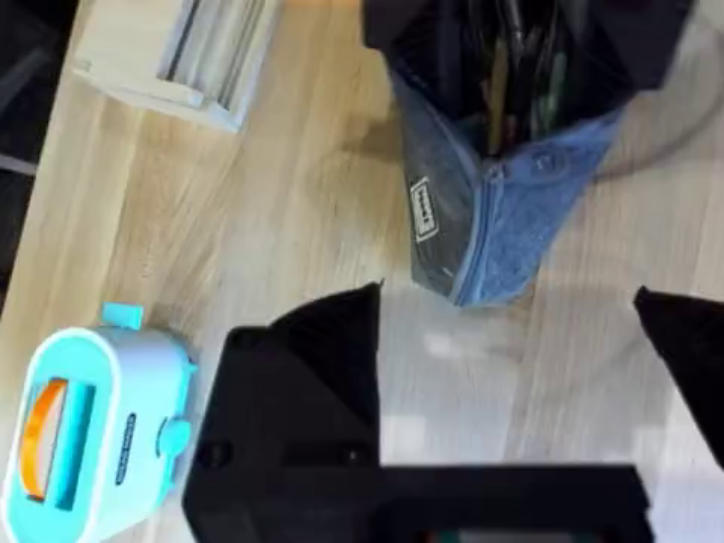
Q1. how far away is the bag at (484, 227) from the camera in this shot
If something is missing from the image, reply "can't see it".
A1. Roughly 290 mm.

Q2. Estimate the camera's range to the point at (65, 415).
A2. Approximately 372 mm.

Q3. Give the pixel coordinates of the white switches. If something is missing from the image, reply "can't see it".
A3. can't see it

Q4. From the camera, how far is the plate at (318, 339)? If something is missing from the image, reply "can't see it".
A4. can't see it

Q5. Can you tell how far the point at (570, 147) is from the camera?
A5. I'd estimate 281 mm.

